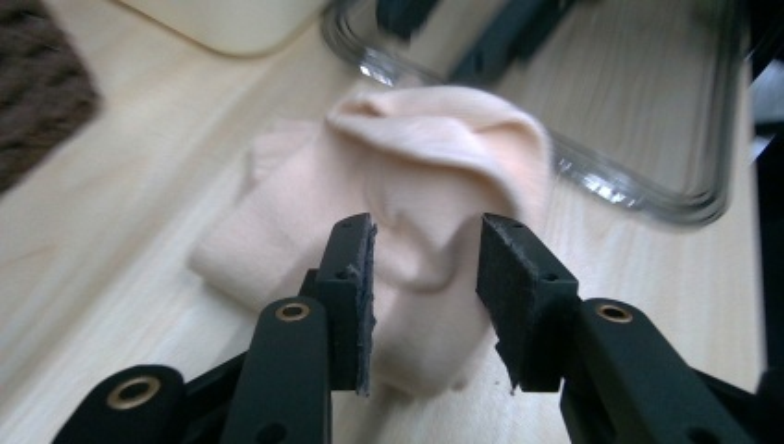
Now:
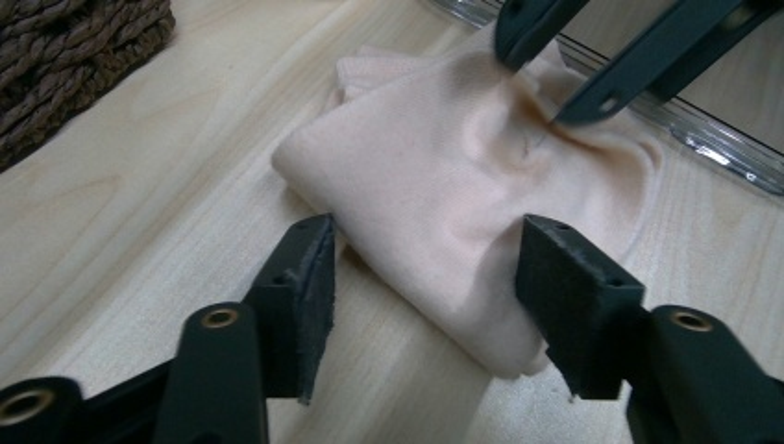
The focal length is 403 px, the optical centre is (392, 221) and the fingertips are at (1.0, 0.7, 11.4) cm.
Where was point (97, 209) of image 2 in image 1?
[36, 278]
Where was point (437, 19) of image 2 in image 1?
[344, 76]
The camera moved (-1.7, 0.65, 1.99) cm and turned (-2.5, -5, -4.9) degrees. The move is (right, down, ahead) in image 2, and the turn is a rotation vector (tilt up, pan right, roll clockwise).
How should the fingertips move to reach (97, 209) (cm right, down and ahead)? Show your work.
Same point in image 1: (36, 278)
Lens distortion: small
Without the rotation = (36, 278) rotated by (2.5, 5, 4.9) degrees = (93, 230)
Disparity in y = 230 − 209 = 21 px
Pixels from centre = 230 − 221 = 9 px
Depth = (focal length × move down − pixels from centre × move ahead) ÷ disparity = (403 × 0.65 − 9 × 1.99) ÷ 21 = (261.95 − 17.91) ÷ 21 = 244.04 ÷ 21 = 11.6 cm
Right of the camera = (x − centre x) × depth ÷ focal length = (97 − 392) × 11.6 ÷ 403 = -8.5 cm
Down from the camera = (y − centre y) × depth ÷ focal length = (209 − 221) × 11.6 ÷ 403 = -0.3 cm
From the fingertips = (right, down, depth) − fingertips = (-8.5, -0.3, 11.6) − (1.0, 0.7, 11.4) = (-9.5, -1.0, 0.2) cm
If I closed now, would that point be between the fingertips? no
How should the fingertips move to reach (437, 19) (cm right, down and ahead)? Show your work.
Same point in image 1: (344, 76)
Lens distortion: small
Without the rotation = (344, 76) rotated by (2.5, 5, 4.9) degrees = (392, 55)
Disparity in x = 392 − 437 = -45 px
Pixels from centre = 392 − 392 = 0 px
Depth = (focal length × move right − pixels from centre × move ahead) ÷ disparity = (403 × (-1.7) − 0 × 1.99) ÷ (-45) = (-685.1 − 0) ÷ (-45) = -685.1 ÷ (-45) = 15.2 cm
Right of the camera = (x − centre x) × depth ÷ focal length = (437 − 392) × 15.2 ÷ 403 = 1.7 cm
Down from the camera = (y − centre y) × depth ÷ focal length = (19 − 221) × 15.2 ÷ 403 = -7.6 cm
From the fingertips = (right, down, depth) − fingertips = (1.7, -7.6, 15.2) − (1.0, 0.7, 11.4) = (0.7, -8.3, 3.8) cm
If I closed now, would that point be between the fingertips? no
